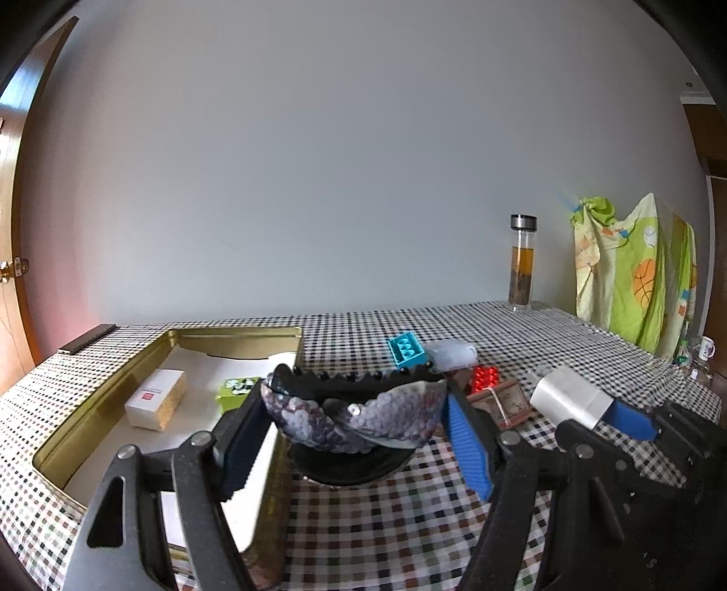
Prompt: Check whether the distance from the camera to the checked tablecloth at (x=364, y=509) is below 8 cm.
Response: Nope

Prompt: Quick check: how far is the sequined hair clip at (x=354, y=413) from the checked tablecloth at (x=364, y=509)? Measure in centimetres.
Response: 11.1 cm

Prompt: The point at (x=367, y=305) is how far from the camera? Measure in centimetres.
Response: 57.1 cm

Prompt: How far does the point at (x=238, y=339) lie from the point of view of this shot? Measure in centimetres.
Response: 33.5 cm

